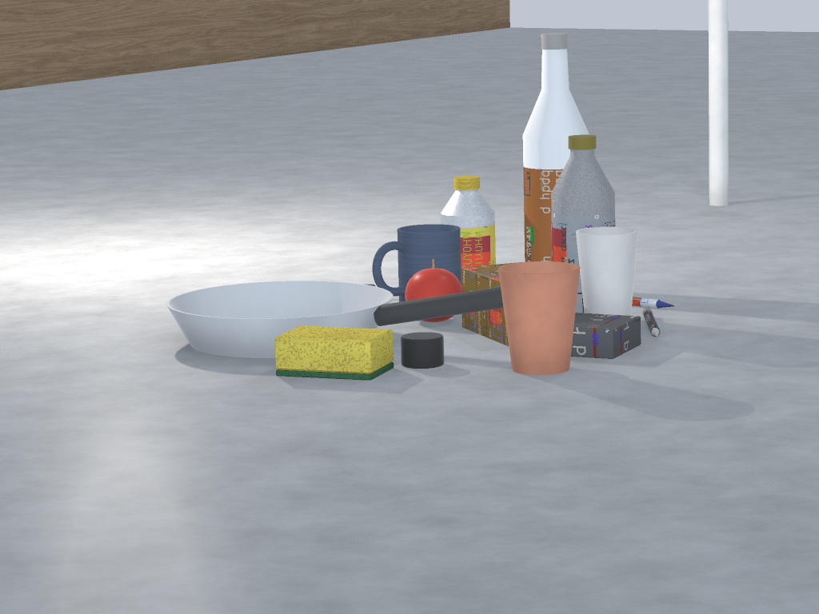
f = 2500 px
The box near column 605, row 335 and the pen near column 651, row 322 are 0.16 meters apart.
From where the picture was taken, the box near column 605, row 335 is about 2.50 meters away.
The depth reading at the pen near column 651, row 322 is 2.65 meters.
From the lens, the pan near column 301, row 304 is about 2.74 meters away.
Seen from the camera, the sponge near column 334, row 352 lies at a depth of 2.44 meters.
